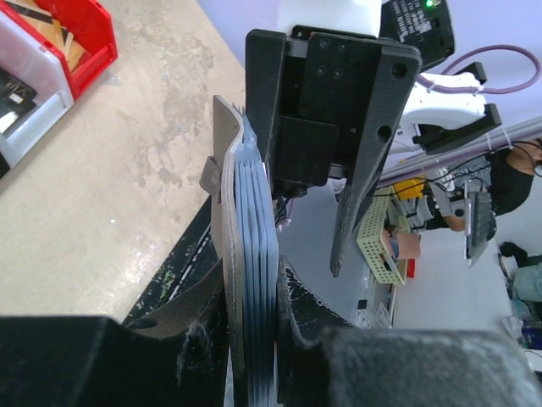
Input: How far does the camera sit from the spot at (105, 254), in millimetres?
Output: 441 millimeters.
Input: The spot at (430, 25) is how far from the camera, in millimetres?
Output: 229 millimeters.
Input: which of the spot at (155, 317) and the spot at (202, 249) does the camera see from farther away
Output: The spot at (202, 249).
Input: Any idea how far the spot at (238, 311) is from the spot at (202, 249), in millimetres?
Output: 489 millimeters.
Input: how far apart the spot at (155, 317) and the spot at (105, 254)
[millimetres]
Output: 418 millimeters.
